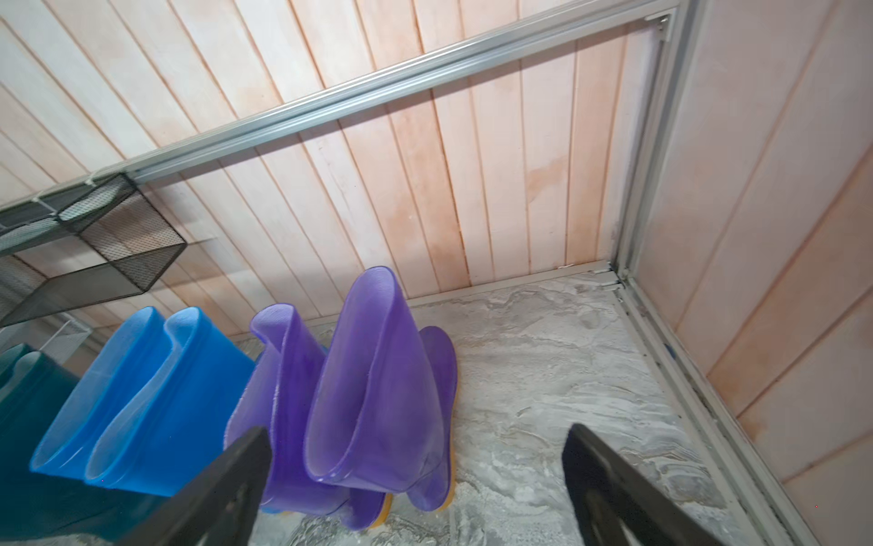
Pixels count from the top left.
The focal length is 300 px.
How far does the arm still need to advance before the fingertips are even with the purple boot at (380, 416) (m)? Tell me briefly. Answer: Roughly 0.090m.
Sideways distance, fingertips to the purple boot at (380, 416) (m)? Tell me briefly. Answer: Probably 0.030m to the left.
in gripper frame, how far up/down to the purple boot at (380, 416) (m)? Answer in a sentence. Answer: It's 0.099m down in the gripper's frame.
